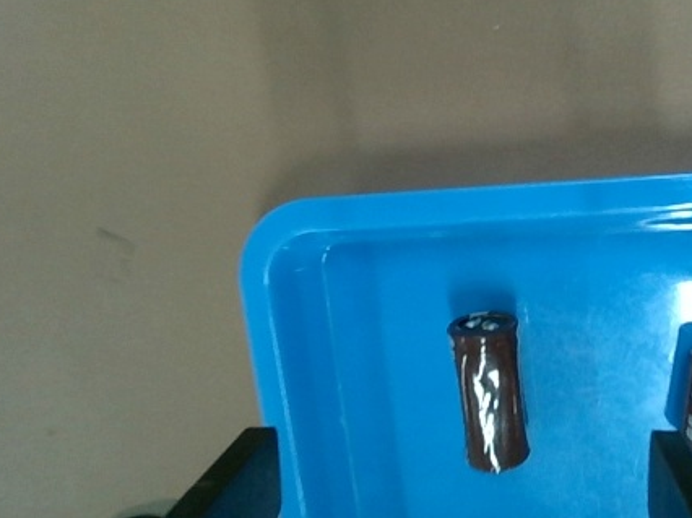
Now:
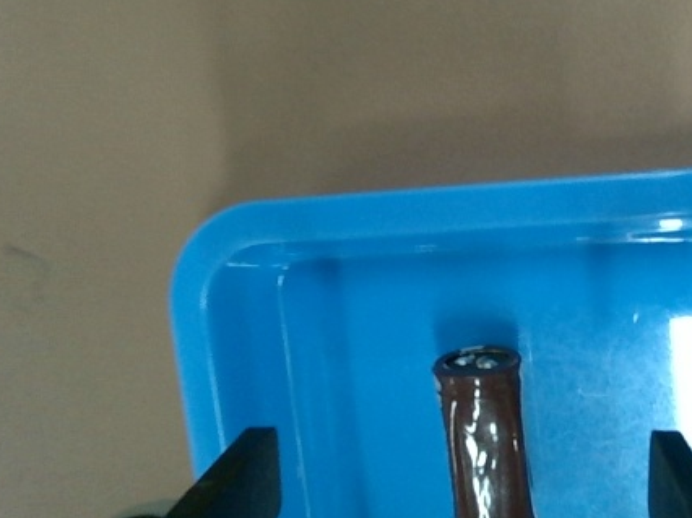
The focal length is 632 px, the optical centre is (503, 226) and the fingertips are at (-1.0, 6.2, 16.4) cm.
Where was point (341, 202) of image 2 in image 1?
[375, 200]
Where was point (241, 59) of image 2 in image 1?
[288, 80]
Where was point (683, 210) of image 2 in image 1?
[650, 206]
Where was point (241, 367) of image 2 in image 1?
[295, 329]
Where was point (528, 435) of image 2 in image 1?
[524, 382]
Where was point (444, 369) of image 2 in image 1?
[456, 330]
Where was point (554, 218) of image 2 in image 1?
[547, 212]
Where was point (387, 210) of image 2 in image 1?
[412, 207]
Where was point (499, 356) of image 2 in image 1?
[500, 320]
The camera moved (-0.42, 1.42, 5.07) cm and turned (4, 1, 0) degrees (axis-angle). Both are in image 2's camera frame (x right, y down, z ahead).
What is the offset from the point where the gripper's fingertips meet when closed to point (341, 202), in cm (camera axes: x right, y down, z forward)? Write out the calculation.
Same point in image 1: (375, 200)
Lens distortion: small
Without the rotation = (375, 200) rotated by (-4, -1, 0) degrees = (364, 244)
Disparity in y = 244 - 202 = 42 px
Pixels from centre = 244 - 226 = 18 px
Depth = (focal length * move down - pixels from centre * move ahead) / disparity = (632 * 1.42 - 18 * 5.07) / 42 = (897.44 - 91.26) / 42 = 806.18 / 42 = 19.2 cm
Right of the camera = (x - centre x) * depth / focal length = (341 - 503) * 19.2 / 632 = -4.9 cm
Down from the camera = (y - centre y) * depth / focal length = (202 - 226) * 19.2 / 632 = -0.7 cm
From the fingertips = (right, down, depth) - fingertips = (-4.9, -0.7, 19.2) - (-1.0, 6.2, 16.4) = (-3.9, -6.9, 2.8) cm
Is that point where the fingertips would close? no
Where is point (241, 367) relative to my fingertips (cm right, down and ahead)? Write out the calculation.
Same point in image 1: (295, 329)
Lens distortion: small
Without the rotation = (295, 329) rotated by (-4, -1, 0) degrees = (280, 376)
Disparity in x = 280 - 241 = 39 px
Pixels from centre = 280 - 503 = -223 px
Depth = (focal length * move right - pixels from centre * move ahead) / disparity = (632 * (-0.42) - (-223) * 5.07) / 39 = (-265.44 - (-1130.61)) / 39 = 865.17 / 39 = 22.2 cm
Right of the camera = (x - centre x) * depth / focal length = (241 - 503) * 22.2 / 632 = -9.2 cm
Down from the camera = (y - centre y) * depth / focal length = (367 - 226) * 22.2 / 632 = 5.0 cm
From the fingertips = (right, down, depth) - fingertips = (-9.2, 5.0, 22.2) - (-1.0, 6.2, 16.4) = (-8.2, -1.2, 5.8) cm
Is that point where the fingertips would close? no
